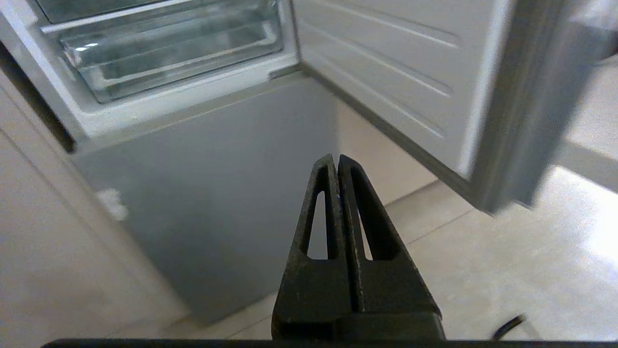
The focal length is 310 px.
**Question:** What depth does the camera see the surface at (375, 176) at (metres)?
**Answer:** I'd say 1.253 m.

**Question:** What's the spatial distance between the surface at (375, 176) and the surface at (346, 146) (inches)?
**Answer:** Around 9.6 in.

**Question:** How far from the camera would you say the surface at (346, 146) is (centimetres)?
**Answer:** The surface at (346, 146) sits about 107.9 cm away.

